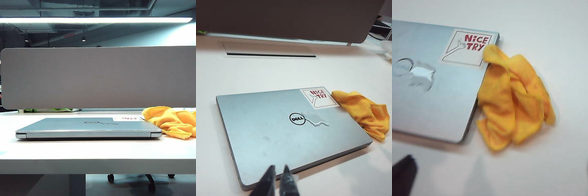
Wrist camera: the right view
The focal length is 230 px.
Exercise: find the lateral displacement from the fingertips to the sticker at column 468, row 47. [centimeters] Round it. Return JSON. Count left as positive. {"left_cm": 11}
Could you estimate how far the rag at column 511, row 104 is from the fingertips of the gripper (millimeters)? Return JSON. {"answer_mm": 265}
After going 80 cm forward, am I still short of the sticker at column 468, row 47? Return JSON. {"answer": false}
